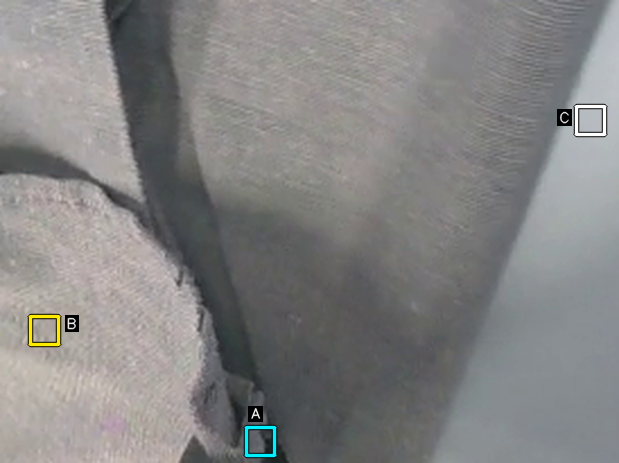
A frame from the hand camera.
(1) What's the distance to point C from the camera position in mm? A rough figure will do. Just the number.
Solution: 121
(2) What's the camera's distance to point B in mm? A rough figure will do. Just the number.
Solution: 180
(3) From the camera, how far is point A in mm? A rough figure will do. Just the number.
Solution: 137
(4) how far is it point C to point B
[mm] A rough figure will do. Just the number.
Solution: 115
